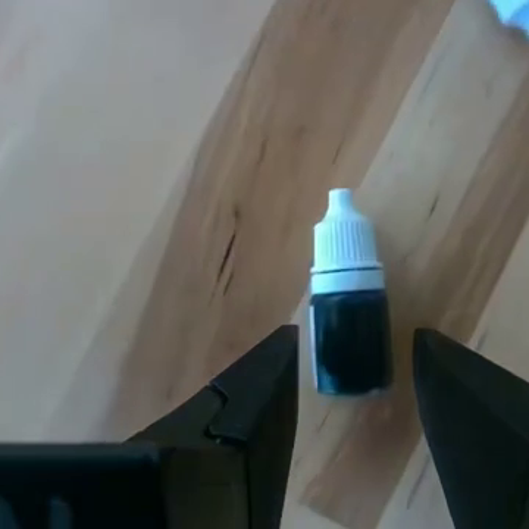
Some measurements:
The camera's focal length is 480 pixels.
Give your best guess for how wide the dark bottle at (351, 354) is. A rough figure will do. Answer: 2 cm
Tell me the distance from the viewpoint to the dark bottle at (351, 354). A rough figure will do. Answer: 11 cm
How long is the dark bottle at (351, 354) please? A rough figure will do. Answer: 5 cm
